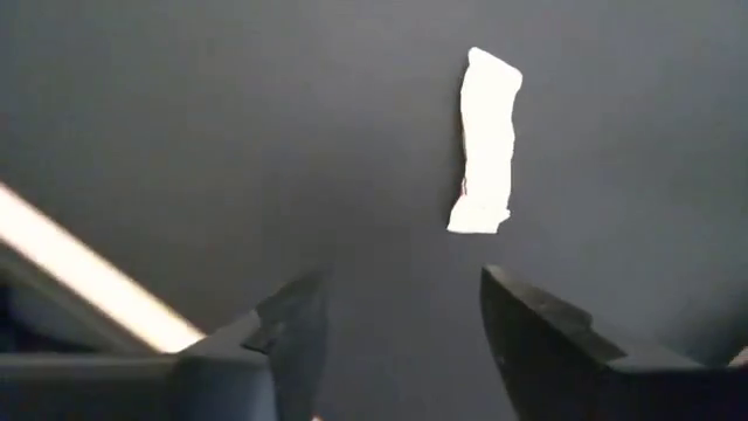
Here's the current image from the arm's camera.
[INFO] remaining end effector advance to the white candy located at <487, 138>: 8.4 cm
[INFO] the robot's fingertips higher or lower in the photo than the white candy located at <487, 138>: lower
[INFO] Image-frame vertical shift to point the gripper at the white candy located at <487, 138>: up
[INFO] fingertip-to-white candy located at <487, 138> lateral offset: right: 4.1 cm
